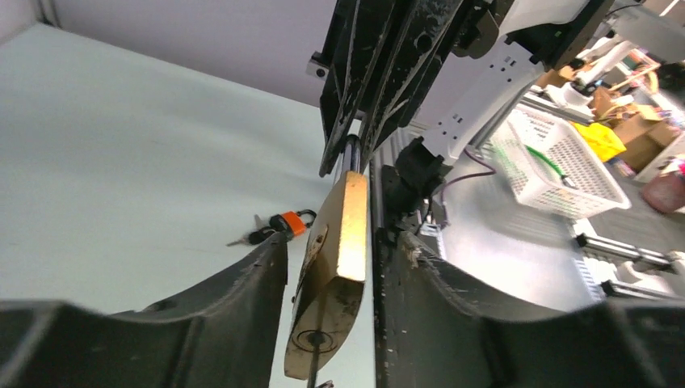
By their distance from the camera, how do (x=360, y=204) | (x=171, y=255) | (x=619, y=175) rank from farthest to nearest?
(x=619, y=175) > (x=171, y=255) > (x=360, y=204)

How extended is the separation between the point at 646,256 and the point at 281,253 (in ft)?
3.280

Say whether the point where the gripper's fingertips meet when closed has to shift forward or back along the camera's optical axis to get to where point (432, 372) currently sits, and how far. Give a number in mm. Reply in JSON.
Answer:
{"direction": "back", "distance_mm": 67}

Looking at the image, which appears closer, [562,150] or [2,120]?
[2,120]

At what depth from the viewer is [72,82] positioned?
61.2 cm

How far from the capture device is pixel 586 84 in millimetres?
1285

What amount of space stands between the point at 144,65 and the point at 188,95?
120 millimetres

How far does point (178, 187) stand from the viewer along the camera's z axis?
0.544 m

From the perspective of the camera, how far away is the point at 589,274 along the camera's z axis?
0.740 m

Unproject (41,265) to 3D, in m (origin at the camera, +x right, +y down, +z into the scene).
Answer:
(-0.360, 0.084, 0.408)

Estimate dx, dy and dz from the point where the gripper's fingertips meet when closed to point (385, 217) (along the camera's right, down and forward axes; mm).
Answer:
(76, 22, 491)

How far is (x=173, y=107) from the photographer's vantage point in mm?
656

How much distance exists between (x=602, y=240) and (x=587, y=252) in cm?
5.3

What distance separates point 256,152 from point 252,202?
0.122m

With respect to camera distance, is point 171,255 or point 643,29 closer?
point 171,255

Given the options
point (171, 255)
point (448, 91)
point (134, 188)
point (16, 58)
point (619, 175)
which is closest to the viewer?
point (171, 255)

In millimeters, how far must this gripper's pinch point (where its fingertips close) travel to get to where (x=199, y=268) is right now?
384

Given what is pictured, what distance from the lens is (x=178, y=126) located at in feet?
2.062

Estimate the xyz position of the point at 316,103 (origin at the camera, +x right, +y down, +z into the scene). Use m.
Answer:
(-0.072, -0.227, 0.864)

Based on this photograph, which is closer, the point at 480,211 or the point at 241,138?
the point at 241,138

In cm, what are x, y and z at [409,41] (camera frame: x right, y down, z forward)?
(3.3, -7.8, 17.6)

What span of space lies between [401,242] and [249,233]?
1.443 ft

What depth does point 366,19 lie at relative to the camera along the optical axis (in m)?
0.174

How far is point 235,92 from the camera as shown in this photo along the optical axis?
2.464ft

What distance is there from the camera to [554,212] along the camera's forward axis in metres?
0.847

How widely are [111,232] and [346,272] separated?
482mm

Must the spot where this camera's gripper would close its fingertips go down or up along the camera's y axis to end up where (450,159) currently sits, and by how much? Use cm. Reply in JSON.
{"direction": "up", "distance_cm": 7.5}
